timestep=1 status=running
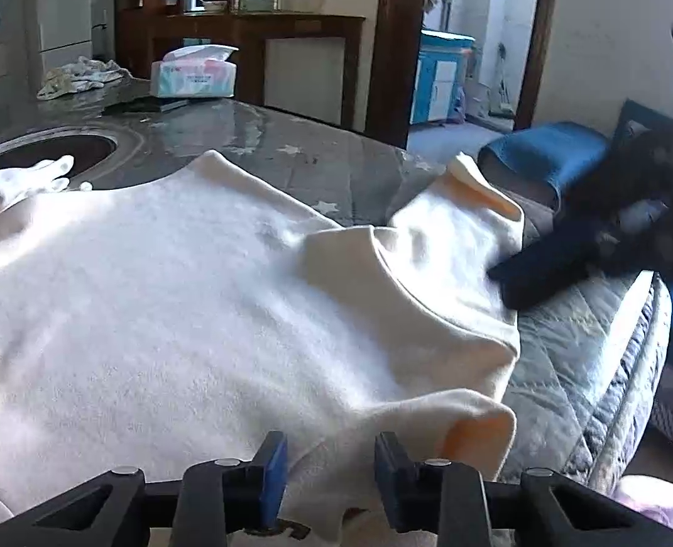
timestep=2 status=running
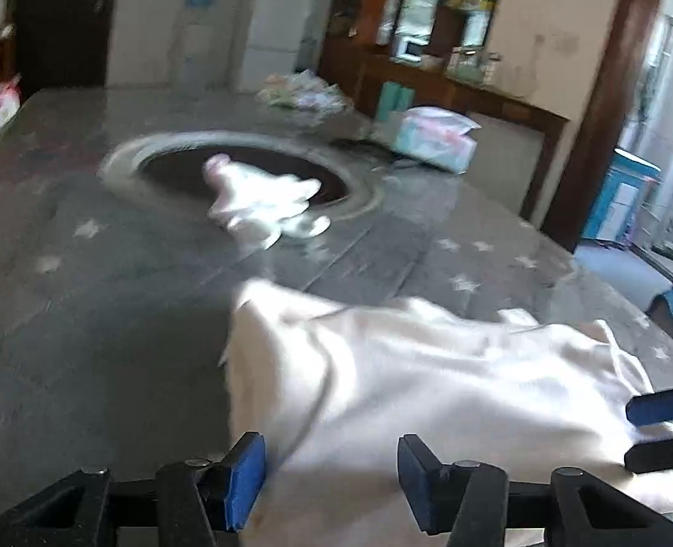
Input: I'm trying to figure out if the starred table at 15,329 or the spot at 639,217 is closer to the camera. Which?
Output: the starred table at 15,329
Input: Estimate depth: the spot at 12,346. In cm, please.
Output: 20.2 centimetres
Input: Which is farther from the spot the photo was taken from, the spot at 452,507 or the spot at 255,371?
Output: the spot at 255,371
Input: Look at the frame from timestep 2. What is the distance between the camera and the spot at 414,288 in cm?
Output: 34.4 centimetres
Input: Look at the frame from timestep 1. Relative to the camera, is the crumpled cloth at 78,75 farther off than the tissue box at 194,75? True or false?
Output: true
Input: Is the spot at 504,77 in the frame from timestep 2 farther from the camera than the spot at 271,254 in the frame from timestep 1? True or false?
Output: true
